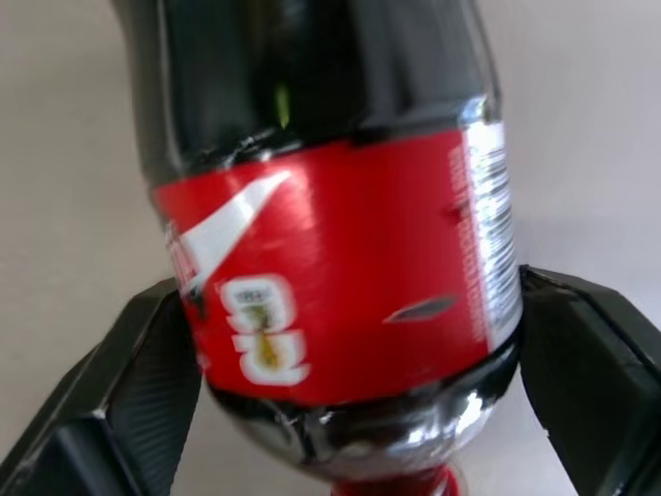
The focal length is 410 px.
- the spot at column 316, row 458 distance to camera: 63 mm.
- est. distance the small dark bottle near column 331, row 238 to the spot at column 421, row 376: 25 mm.
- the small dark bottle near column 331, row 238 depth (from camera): 59 mm.
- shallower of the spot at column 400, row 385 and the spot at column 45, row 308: The spot at column 400, row 385.
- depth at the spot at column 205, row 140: 57 mm.
